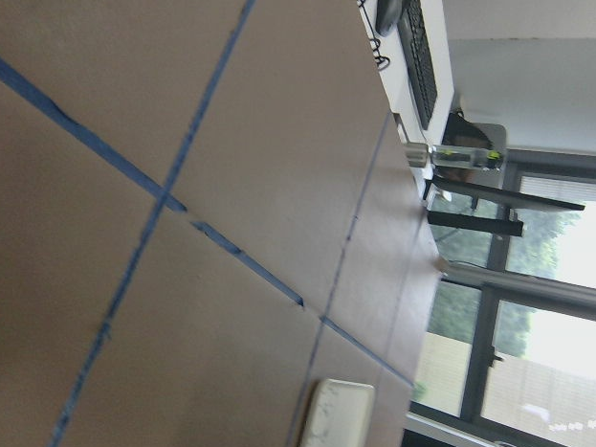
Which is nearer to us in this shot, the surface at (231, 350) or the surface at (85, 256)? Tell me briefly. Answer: the surface at (85, 256)
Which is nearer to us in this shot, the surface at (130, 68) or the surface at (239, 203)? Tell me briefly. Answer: the surface at (130, 68)
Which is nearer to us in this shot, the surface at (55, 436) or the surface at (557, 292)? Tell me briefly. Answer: the surface at (55, 436)
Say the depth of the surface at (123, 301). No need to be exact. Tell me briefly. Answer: The depth is 14 in.
